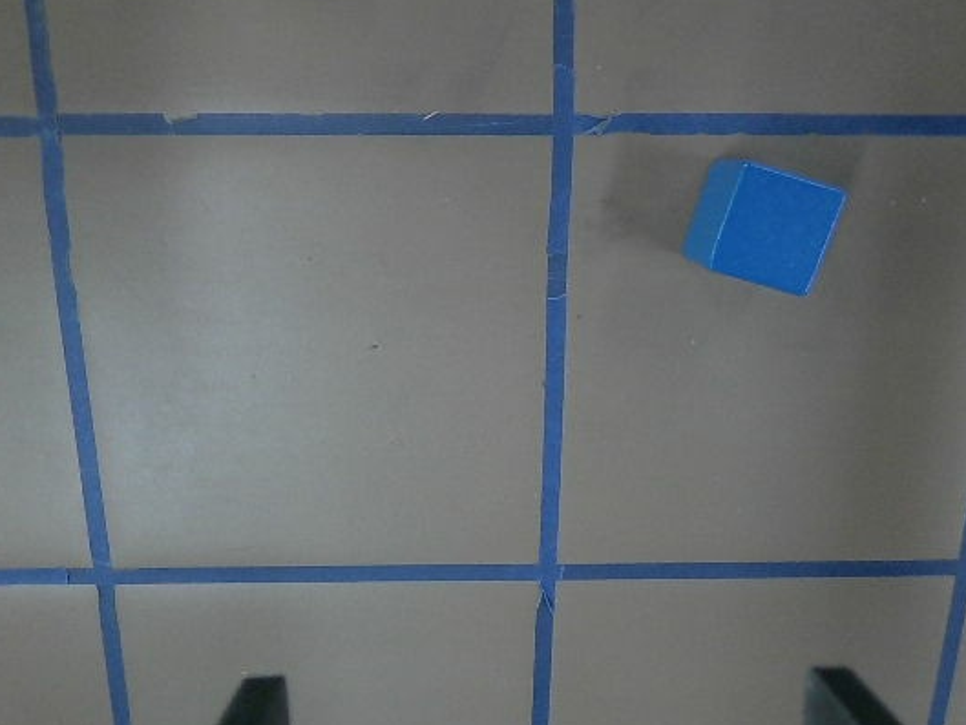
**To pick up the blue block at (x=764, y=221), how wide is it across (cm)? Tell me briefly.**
The blue block at (x=764, y=221) measures 6.2 centimetres across.

